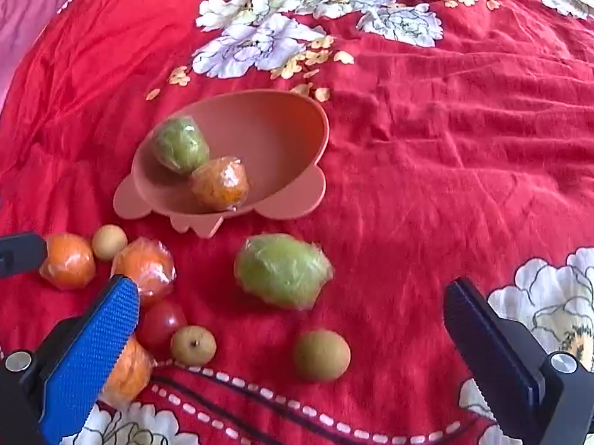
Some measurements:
Of left or right, which half of the picture contains the red tomato at (161, 322)?
[a] right [b] left
b

In which direction, rightward or leftward from the camera, would a sideways sweep of the wrapped green fruit at (284, 271) bring it into contact with the red tomato at (161, 322)?
[a] rightward [b] leftward
b

